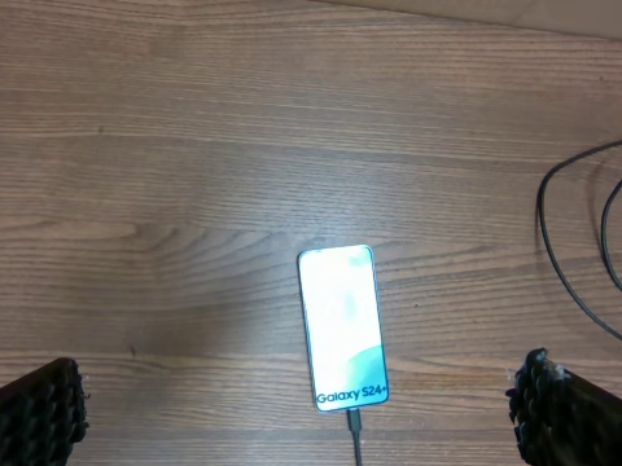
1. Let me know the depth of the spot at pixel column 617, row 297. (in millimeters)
491 millimeters
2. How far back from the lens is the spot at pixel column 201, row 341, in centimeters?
40.1 centimeters
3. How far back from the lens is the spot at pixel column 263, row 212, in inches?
16.7 inches
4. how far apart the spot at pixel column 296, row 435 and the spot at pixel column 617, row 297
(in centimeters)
38.9 centimeters
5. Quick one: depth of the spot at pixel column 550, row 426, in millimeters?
84 millimeters
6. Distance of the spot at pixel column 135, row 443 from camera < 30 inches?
Yep
